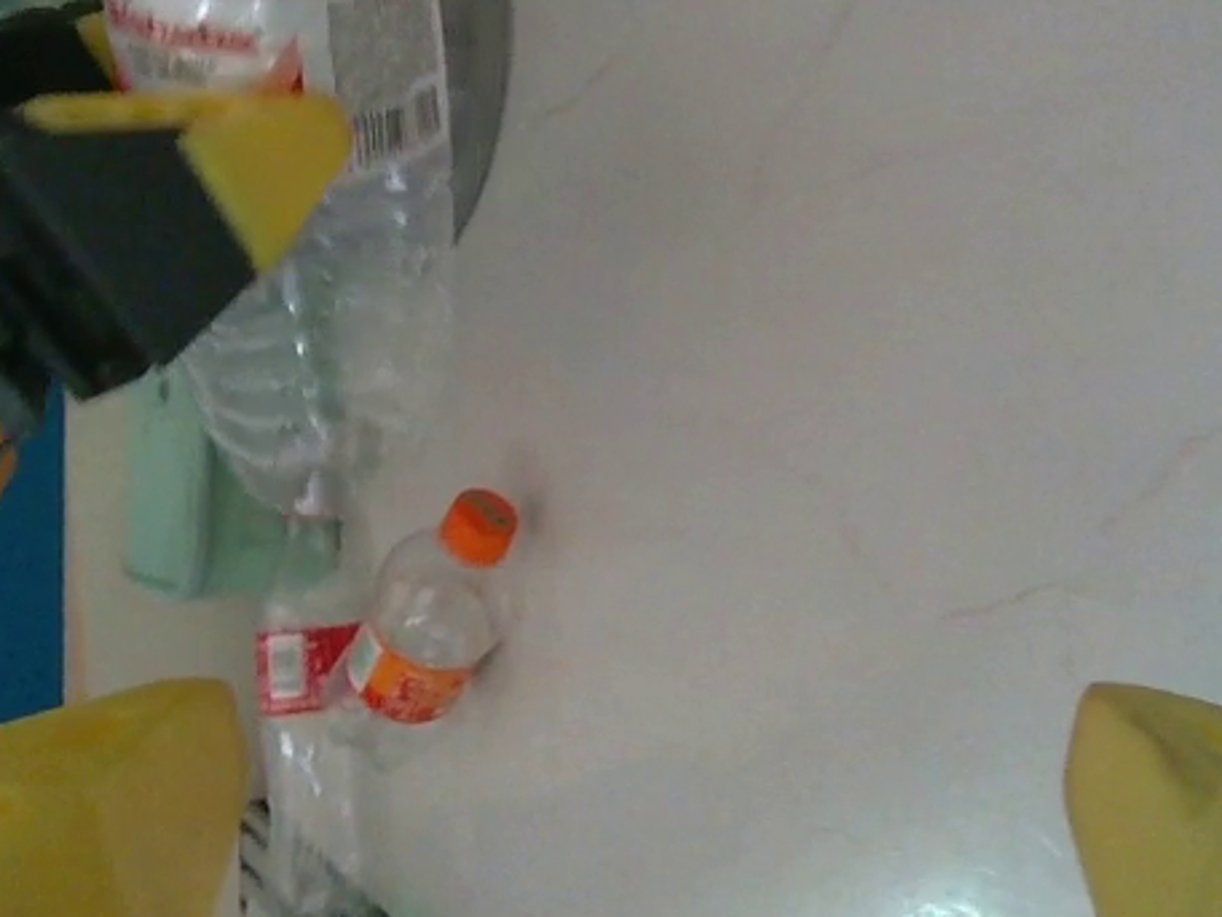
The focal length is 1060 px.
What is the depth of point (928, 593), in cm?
29.4
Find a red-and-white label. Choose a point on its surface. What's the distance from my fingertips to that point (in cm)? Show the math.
Where the fingertips would meet: pixel (655, 730), depth ≈ 9.4 cm
Red-and-white label: pixel (290, 660), depth ≈ 57.5 cm
Ahead = object depth - fingertip depth = 57.5 - 9.4 = 48.1 cm
Right of the fingertips ≈ -19.3 cm
Down from the fingertips ≈ 13.4 cm
Straight-line distance = sqrt(ahead^2 + right^2 + down^2) = sqrt(48.1^2 + (-19.3)^2 + 13.4^2) = 53.5 cm
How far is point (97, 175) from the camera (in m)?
0.207
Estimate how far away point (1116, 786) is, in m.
0.083
